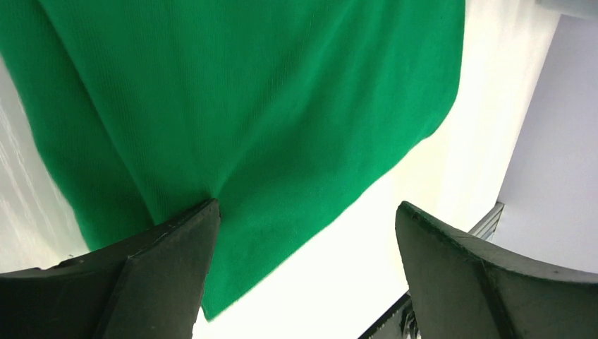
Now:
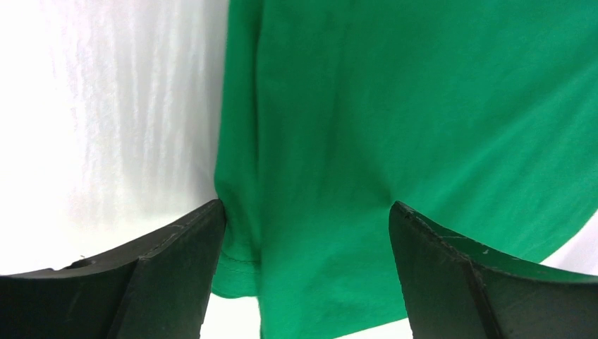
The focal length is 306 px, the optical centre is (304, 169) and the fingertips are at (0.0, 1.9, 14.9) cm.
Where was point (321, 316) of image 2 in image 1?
[247, 250]
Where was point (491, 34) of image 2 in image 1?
out of view
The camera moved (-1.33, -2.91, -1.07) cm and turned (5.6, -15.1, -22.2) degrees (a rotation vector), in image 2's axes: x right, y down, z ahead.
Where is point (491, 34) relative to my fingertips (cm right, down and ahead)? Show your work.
Match in image 1: out of view, so can't triangulate
Estimated depth ≈ 13.5 cm
Right of the camera ≈ 8.4 cm
Down from the camera ≈ -6.0 cm
Offset = (right, down, depth) − fingertips = (8.4, -6.0, 13.5) − (0.0, 1.9, 14.9) = (8.4, -7.9, -1.4) cm
Is that point where the fingertips would close? no
